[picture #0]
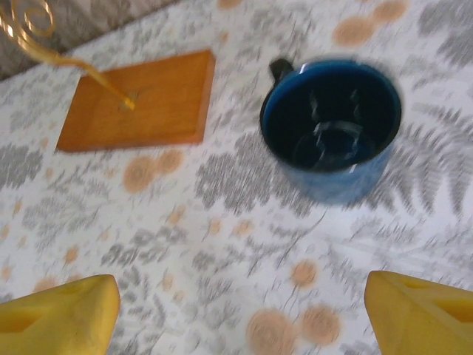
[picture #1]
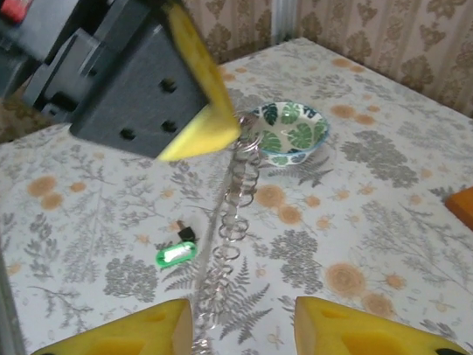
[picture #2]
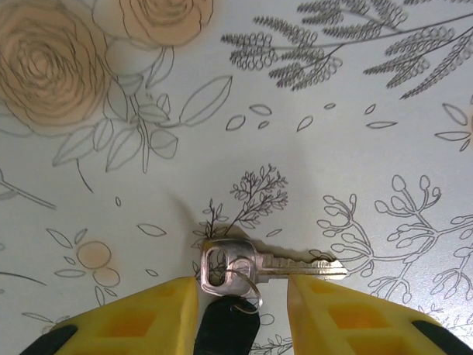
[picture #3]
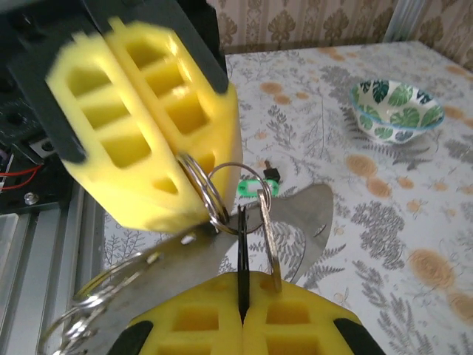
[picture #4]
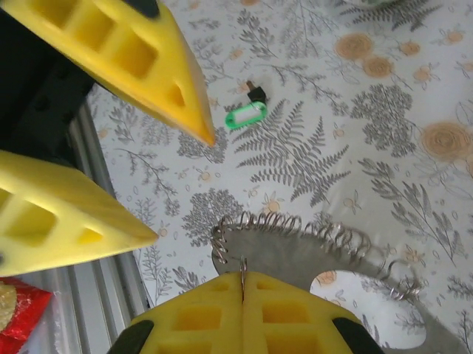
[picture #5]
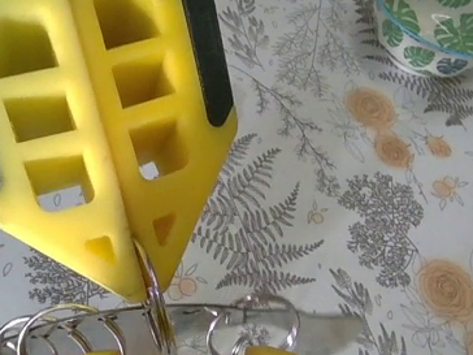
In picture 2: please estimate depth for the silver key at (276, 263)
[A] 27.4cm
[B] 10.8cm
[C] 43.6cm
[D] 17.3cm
B
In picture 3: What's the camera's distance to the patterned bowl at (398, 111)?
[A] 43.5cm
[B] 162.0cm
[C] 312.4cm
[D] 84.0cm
A
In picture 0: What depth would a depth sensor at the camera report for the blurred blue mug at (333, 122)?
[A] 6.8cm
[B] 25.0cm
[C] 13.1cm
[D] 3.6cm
B
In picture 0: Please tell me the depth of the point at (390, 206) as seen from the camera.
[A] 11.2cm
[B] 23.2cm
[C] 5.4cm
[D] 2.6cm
B
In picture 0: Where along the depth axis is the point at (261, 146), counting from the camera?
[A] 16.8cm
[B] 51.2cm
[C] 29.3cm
C
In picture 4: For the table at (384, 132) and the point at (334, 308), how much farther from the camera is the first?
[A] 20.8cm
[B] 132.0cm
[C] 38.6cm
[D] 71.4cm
A
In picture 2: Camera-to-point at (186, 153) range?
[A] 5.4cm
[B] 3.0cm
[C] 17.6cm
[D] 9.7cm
D
